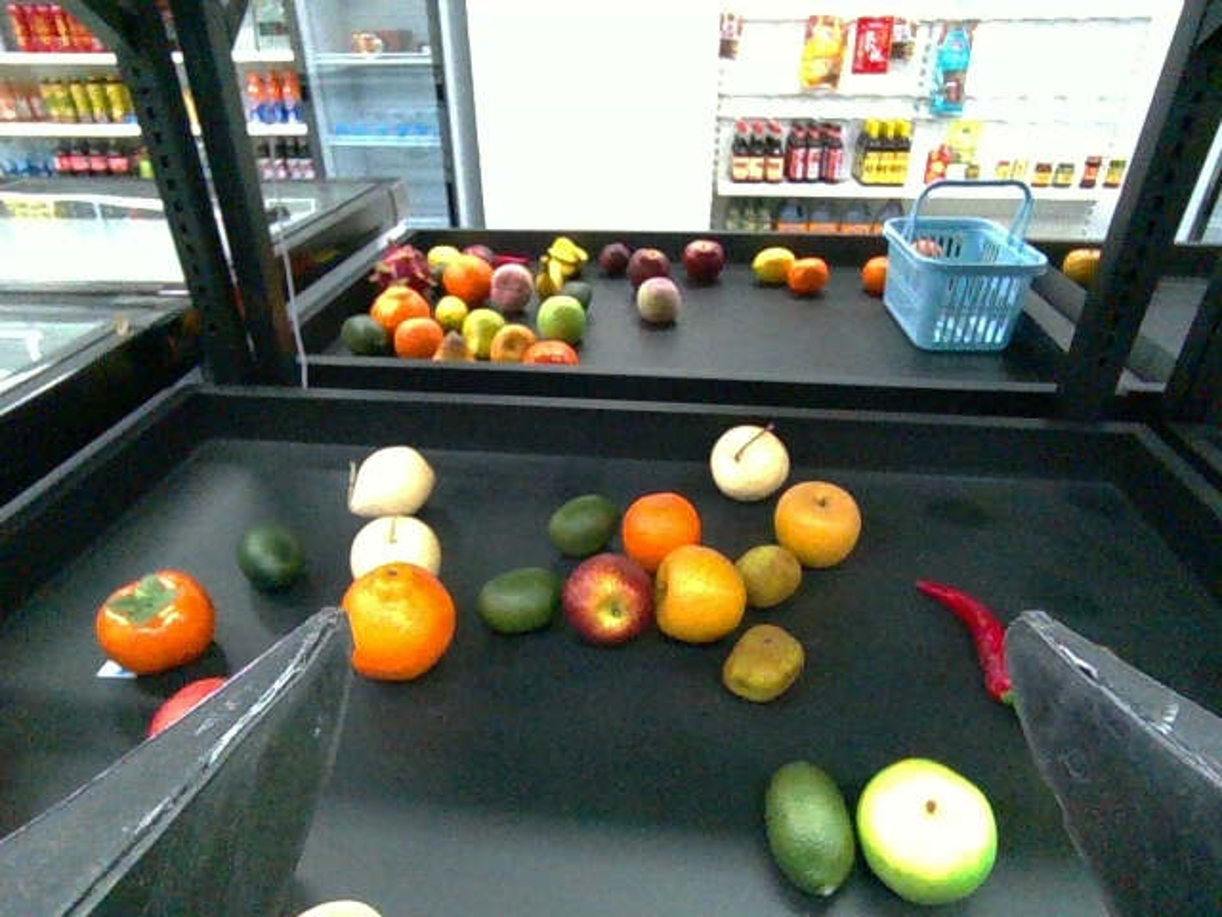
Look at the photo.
Q1. Give me the width of the yellow-orange fruit, please. (Unit: centimeters) Number only.
A1. 8.0

Q2. i need the depth for the yellow-orange fruit
(Unit: centimeters) Number only.
A2. 66.8

Q3. distance camera the red chili
(Unit: centimeters) Number only.
A3. 66.8

